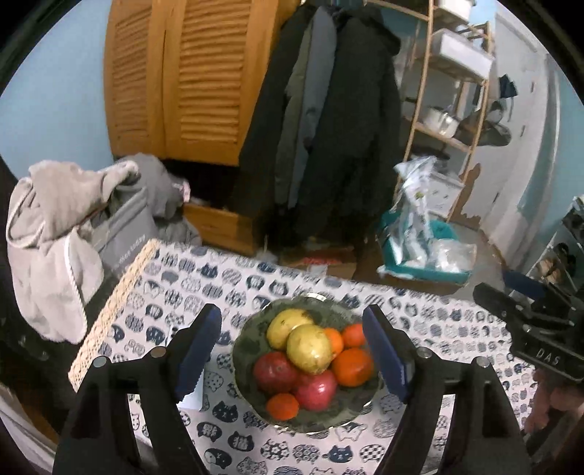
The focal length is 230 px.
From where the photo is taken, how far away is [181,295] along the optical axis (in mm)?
418

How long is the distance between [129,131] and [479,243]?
248.5 centimetres

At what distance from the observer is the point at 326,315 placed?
0.43 meters

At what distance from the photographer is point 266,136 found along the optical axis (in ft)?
1.86

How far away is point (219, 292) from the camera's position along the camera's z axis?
43.9 cm

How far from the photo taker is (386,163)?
0.58 m

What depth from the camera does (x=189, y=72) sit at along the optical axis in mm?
509

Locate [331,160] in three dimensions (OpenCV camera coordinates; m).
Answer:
(0.104, -0.215, 0.525)

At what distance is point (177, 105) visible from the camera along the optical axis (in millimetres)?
596

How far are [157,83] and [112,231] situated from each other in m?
0.58

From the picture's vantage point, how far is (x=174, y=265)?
0.46m

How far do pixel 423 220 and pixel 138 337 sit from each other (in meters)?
0.78

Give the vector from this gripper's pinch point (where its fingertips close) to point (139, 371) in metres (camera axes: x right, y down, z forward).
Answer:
(-0.056, 0.012, -0.071)

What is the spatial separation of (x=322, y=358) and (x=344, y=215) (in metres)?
0.54

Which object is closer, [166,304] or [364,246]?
[166,304]

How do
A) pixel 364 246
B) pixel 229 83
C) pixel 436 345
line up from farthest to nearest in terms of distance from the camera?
1. pixel 364 246
2. pixel 229 83
3. pixel 436 345

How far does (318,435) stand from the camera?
25.7 cm

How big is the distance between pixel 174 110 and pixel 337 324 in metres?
0.83

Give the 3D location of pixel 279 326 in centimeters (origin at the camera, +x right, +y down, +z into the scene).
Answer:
(-1.8, 13.2, 35.6)

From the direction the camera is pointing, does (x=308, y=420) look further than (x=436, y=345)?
No

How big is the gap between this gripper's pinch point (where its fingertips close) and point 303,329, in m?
0.20

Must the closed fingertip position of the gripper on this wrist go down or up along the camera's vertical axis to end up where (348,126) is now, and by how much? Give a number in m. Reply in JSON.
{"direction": "up", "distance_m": 0.335}

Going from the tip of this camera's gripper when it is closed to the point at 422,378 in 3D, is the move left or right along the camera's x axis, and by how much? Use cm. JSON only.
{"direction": "right", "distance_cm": 4.7}

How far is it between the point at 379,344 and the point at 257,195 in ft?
2.06

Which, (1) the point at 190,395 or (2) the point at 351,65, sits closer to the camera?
(1) the point at 190,395

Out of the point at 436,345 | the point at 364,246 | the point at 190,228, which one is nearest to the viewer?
the point at 436,345

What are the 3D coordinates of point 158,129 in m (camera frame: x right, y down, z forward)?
(-0.502, -0.448, 0.662)
